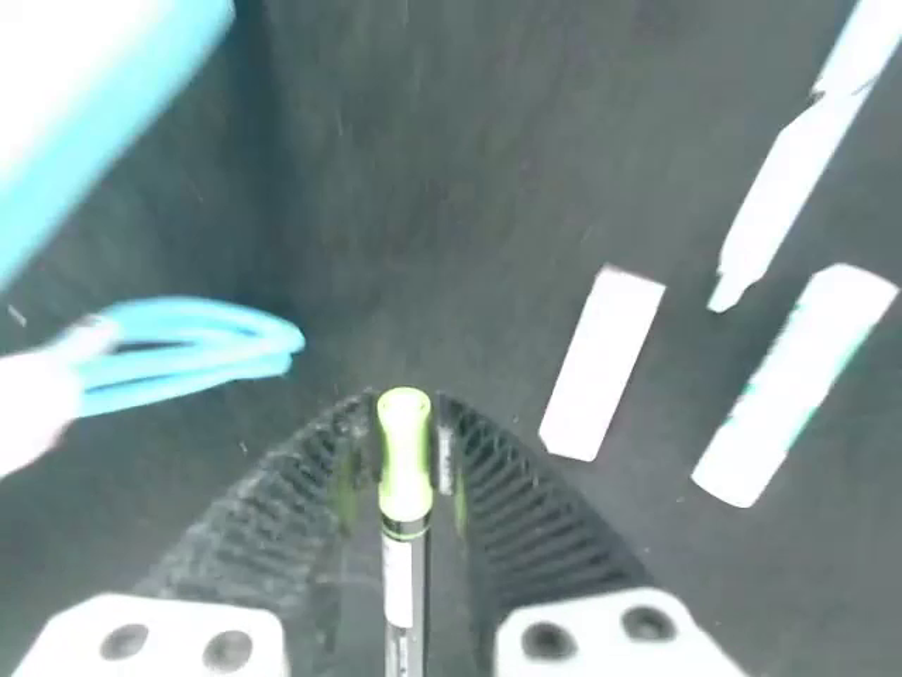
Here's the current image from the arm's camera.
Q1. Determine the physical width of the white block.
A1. 2.4 centimeters

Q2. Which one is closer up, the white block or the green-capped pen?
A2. the green-capped pen

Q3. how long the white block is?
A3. 6.8 centimeters

